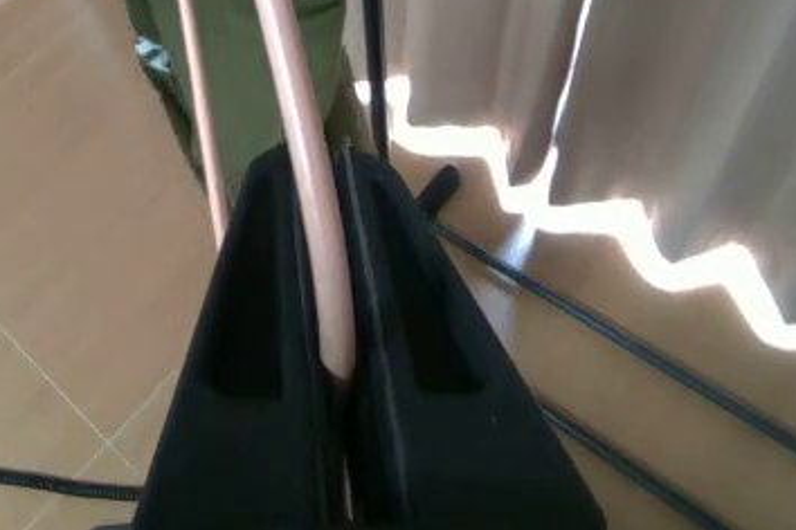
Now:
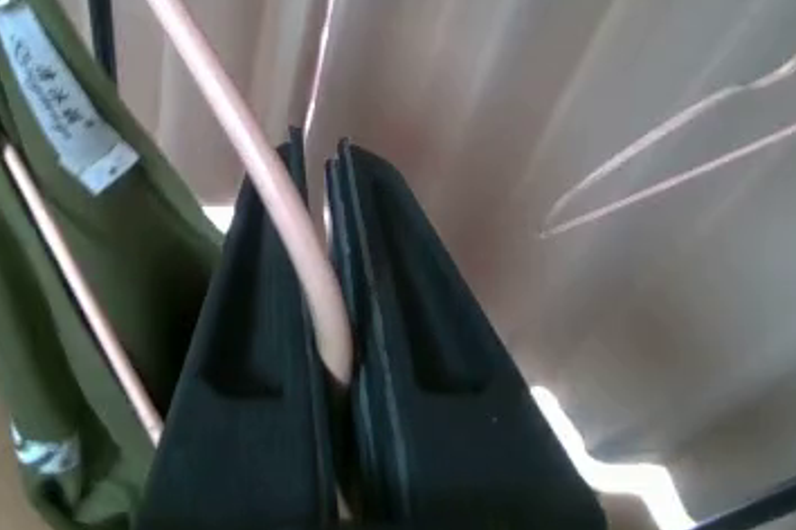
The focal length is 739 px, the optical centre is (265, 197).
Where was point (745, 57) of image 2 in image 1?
out of view
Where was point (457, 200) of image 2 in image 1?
[770, 100]
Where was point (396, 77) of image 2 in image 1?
out of view
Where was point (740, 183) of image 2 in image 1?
out of view
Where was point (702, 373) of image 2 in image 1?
out of view
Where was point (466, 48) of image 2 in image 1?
out of view
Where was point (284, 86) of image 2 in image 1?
out of view
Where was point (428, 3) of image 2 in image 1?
out of view
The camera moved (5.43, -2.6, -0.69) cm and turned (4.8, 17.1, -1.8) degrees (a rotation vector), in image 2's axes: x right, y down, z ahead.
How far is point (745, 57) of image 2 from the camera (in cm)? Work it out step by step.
Same point in image 1: out of view, so can't triangulate
Depth ≈ 66.8 cm
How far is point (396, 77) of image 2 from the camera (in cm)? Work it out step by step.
Same point in image 1: out of view, so can't triangulate
Depth ≈ 89.9 cm
